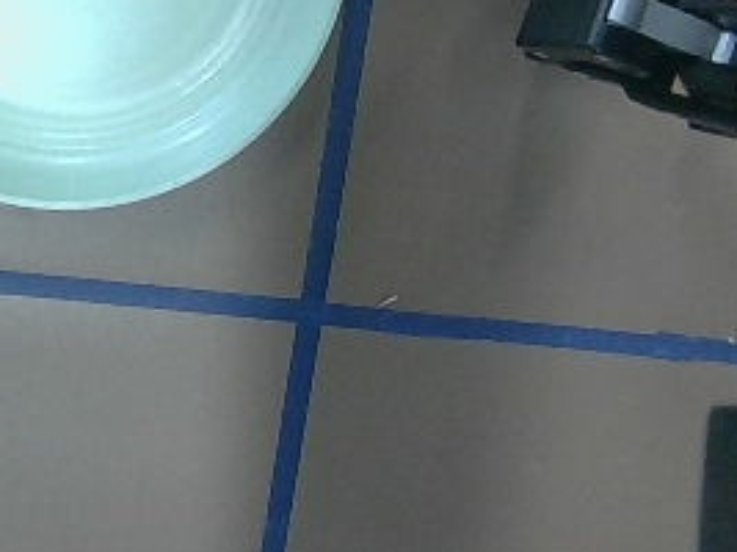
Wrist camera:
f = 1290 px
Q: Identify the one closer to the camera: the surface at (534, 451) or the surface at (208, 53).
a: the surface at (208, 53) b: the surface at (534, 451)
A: a: the surface at (208, 53)
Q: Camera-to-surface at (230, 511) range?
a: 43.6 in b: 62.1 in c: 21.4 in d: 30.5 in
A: c: 21.4 in
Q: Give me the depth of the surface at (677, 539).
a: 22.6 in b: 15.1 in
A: a: 22.6 in
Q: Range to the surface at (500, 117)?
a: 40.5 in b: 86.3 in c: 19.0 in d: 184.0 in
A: c: 19.0 in
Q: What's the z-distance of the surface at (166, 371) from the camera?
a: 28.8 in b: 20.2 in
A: b: 20.2 in
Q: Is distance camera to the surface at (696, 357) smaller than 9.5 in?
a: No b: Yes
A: a: No
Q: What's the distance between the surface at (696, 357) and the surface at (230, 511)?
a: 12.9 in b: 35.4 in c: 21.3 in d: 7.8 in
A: d: 7.8 in
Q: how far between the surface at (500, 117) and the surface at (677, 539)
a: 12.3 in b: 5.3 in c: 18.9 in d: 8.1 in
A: d: 8.1 in
